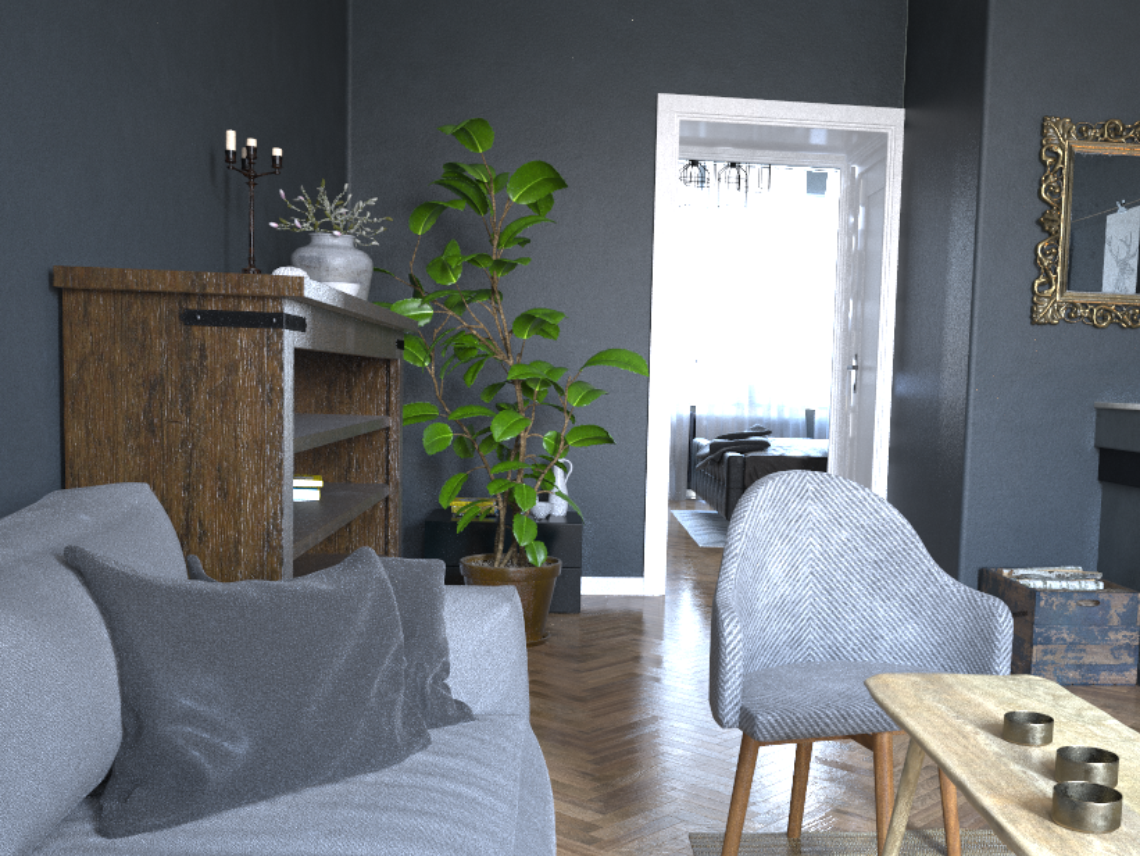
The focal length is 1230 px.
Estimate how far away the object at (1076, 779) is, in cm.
144.8
